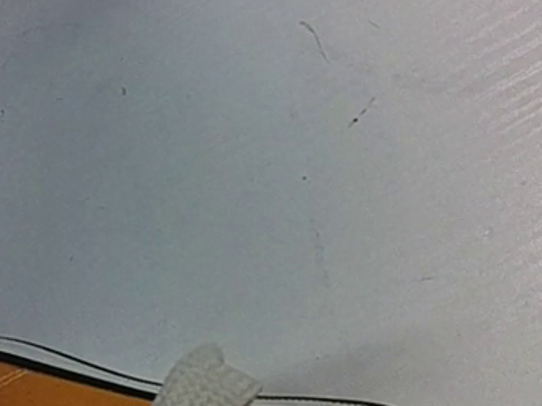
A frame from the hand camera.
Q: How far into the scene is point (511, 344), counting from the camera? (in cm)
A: 11.6 centimetres
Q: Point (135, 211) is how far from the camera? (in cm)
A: 17.4 centimetres
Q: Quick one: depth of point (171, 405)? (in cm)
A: 8.4 centimetres
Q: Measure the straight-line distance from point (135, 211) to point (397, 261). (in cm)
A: 8.8 centimetres
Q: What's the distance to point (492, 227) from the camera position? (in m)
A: 0.124 metres
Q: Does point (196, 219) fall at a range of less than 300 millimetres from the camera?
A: yes
